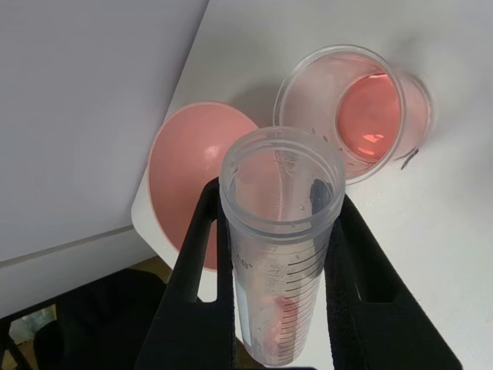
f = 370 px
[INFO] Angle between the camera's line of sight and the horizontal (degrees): 56
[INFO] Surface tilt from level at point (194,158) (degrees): 58
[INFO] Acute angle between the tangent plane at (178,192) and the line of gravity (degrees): 21
